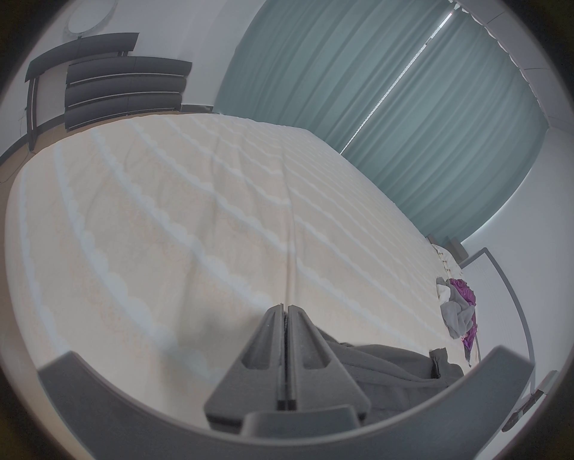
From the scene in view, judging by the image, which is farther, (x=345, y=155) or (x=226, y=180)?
(x=345, y=155)

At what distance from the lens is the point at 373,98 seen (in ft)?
3.207

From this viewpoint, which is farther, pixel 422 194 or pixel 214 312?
pixel 422 194

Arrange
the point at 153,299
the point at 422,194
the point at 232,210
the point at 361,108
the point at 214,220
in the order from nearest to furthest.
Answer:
1. the point at 153,299
2. the point at 214,220
3. the point at 232,210
4. the point at 361,108
5. the point at 422,194

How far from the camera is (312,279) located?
0.193 metres

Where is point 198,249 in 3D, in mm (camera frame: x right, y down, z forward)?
(-86, 20, 140)

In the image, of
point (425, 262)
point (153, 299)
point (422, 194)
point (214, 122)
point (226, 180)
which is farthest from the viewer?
point (422, 194)

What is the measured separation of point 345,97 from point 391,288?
1.570m

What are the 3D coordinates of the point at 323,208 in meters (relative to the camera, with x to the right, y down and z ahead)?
(0.080, -0.046, 0.326)

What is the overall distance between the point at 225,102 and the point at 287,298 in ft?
7.599

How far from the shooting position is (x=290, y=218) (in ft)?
0.780

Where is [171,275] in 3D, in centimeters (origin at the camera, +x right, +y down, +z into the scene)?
(-9.9, 3.9, 11.1)

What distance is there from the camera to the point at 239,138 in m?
0.349

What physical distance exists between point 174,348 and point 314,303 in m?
0.147

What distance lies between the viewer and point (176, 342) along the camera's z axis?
0.278ft

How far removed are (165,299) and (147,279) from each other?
2.4 cm

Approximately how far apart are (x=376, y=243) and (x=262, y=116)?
179.9 cm

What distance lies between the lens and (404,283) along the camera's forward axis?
1.076 ft

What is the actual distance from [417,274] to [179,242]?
638 mm

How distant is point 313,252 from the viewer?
0.737ft

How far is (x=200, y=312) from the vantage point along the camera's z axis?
10.9 centimetres

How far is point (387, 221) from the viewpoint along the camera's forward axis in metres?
0.568

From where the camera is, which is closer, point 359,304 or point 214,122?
point 359,304
